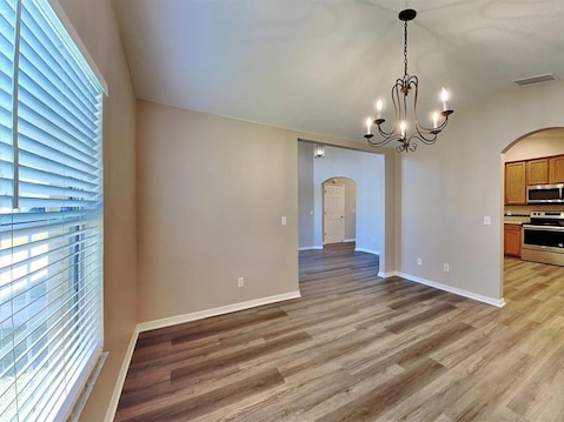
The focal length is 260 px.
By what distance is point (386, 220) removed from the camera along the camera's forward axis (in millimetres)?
4531

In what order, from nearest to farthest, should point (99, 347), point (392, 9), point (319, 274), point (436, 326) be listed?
1. point (99, 347)
2. point (392, 9)
3. point (436, 326)
4. point (319, 274)

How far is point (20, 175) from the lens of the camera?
2.61 feet

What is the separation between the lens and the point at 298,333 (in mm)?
2644

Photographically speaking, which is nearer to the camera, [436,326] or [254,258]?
[436,326]

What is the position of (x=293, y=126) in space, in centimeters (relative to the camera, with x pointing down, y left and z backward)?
(-116, -18, -349)

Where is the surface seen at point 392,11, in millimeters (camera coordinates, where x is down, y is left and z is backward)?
(-1615, -904, -2009)

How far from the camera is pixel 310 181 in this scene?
7683 millimetres

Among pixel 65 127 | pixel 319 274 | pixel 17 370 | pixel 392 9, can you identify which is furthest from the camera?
pixel 319 274

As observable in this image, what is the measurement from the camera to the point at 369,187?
6850 millimetres

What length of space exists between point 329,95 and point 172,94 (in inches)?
68.3

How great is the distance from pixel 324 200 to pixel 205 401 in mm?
6977

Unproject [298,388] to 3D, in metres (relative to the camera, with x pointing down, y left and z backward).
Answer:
(1.31, -0.13, -1.87)

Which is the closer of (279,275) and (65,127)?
(65,127)

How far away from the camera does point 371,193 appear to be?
6.82 meters

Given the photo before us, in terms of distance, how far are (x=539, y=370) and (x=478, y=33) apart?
2.90 meters

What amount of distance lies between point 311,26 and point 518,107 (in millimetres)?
2772

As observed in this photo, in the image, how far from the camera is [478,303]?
3234 mm

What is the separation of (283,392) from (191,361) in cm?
89

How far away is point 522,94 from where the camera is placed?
2888mm

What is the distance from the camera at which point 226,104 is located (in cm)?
294

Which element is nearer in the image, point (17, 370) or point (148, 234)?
point (17, 370)

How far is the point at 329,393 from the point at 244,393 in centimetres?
61
